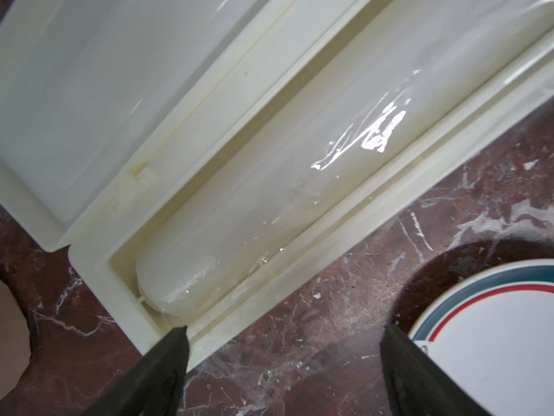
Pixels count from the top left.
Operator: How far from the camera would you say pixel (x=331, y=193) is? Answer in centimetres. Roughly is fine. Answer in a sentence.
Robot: I'd estimate 11 centimeters.
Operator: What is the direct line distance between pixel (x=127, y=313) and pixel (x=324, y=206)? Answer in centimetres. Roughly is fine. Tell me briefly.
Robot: Roughly 12 centimeters in a straight line.
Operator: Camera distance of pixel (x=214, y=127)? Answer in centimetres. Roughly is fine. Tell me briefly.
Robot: About 11 centimeters from the camera.
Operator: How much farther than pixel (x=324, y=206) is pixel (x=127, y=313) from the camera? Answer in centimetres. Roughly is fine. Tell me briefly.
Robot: Something like 2 centimeters.
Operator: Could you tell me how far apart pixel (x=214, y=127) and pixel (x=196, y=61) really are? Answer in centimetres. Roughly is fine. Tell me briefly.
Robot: Somewhere around 3 centimeters.
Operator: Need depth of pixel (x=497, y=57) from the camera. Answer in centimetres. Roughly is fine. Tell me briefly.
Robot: Close to 9 centimeters.
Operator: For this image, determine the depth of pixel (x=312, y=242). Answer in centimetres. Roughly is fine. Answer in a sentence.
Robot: Pixel (x=312, y=242) sits about 11 centimeters away.
